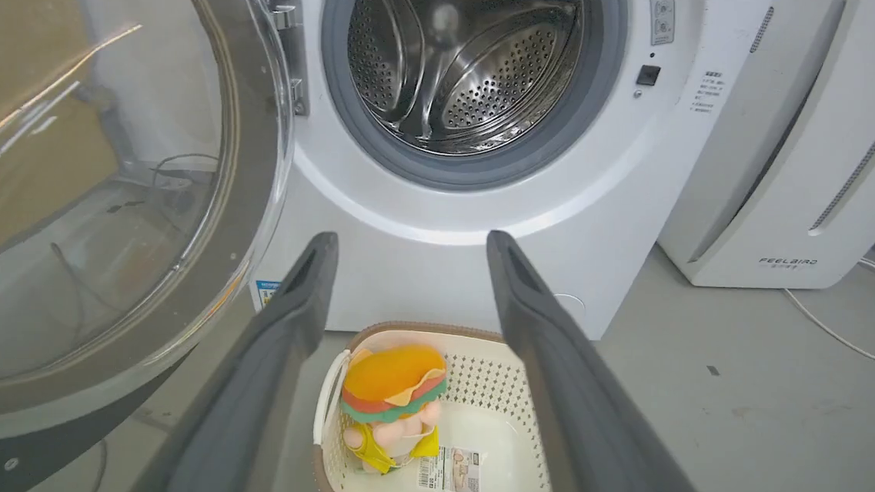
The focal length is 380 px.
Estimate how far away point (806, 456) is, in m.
0.526
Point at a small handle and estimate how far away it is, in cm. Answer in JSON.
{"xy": [335, 373], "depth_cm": 42.7}
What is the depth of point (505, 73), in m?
0.769
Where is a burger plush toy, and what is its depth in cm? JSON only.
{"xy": [394, 386], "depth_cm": 43.4}
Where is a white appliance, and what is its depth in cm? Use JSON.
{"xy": [801, 185], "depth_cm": 65.3}
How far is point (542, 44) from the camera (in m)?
0.731
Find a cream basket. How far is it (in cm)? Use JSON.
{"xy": [489, 416], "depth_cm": 55.1}
